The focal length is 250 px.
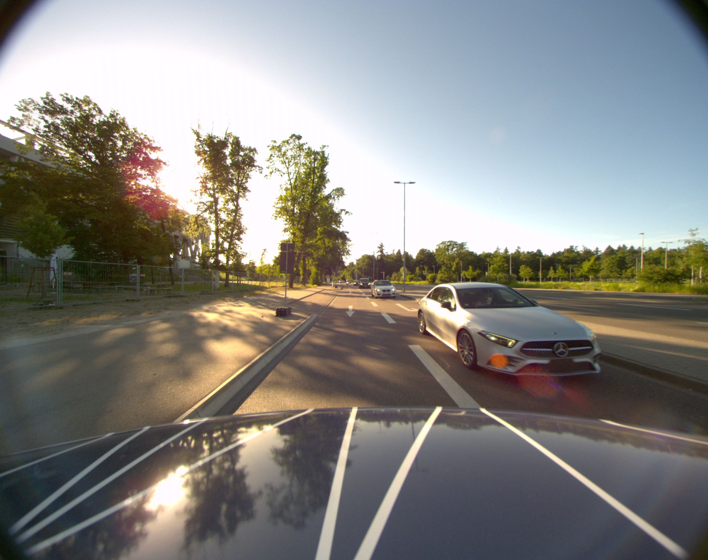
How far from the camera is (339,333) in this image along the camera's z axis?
26.3 ft

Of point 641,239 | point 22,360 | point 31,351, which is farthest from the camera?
point 641,239

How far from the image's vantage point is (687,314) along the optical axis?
977cm

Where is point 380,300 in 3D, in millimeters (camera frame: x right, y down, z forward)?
(1965, 1375, 19503)

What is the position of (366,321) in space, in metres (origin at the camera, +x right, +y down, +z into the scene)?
(0.46, 1.56, 10.17)

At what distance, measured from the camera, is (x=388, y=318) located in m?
10.6

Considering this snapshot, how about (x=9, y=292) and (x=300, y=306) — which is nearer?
(x=300, y=306)

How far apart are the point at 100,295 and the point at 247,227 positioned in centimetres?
1725

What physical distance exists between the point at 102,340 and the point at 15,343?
5.13 ft

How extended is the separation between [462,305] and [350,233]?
42.5 meters

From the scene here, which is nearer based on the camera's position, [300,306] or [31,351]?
[31,351]

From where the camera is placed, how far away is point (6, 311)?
9957 millimetres

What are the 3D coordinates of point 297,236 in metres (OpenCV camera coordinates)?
(-7.83, -6.19, 33.38)

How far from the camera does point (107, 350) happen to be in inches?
211

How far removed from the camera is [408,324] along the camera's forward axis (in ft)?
30.1

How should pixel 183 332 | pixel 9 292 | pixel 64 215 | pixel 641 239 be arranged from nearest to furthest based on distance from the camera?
pixel 183 332 < pixel 9 292 < pixel 64 215 < pixel 641 239

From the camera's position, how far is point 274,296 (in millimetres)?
21220

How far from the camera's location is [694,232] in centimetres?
3258

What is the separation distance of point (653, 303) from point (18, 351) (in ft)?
85.0

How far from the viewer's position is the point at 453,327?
4746mm

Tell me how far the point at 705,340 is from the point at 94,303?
23.3m

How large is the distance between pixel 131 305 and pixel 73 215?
1958 cm

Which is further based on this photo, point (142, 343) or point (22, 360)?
point (142, 343)
